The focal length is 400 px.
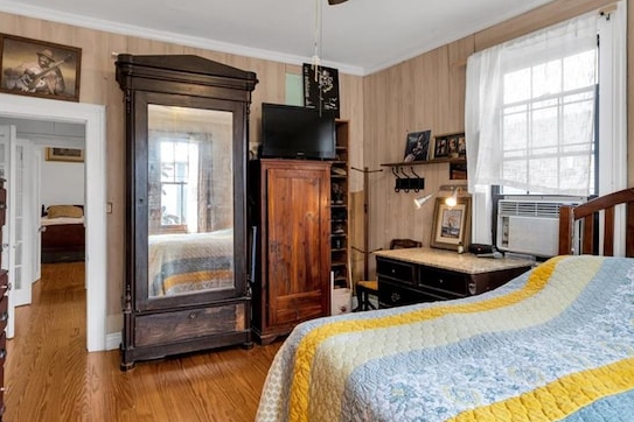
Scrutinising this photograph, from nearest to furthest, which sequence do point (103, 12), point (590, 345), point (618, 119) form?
point (590, 345), point (618, 119), point (103, 12)

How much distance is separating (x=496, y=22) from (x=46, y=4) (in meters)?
3.46

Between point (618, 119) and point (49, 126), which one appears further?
point (49, 126)

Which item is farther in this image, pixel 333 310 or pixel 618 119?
pixel 333 310

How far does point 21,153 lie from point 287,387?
466 centimetres

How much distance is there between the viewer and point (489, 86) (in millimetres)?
3145

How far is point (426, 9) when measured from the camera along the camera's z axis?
3095 millimetres

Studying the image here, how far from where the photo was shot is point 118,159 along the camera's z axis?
130 inches

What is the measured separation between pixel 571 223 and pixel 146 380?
2974mm

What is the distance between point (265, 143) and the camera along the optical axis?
11.5ft

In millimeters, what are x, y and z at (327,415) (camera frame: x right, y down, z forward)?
(31, 639, 1244)

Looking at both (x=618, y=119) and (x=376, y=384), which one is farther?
(x=618, y=119)

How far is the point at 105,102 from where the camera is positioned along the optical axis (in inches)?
128

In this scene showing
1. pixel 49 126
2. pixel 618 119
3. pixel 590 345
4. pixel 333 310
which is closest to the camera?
pixel 590 345

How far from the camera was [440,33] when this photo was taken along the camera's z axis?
11.6ft

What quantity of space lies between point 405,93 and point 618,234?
2218 mm

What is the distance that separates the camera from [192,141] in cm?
315

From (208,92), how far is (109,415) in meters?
2.33

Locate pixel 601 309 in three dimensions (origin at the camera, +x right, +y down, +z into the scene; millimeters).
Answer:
(1234, 429, 1794)

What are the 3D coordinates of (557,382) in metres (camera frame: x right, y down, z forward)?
(0.66, 0.47, 1.13)

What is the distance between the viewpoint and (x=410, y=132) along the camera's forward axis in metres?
3.95

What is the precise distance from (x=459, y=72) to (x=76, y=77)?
10.4 feet

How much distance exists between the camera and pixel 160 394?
2.53 metres
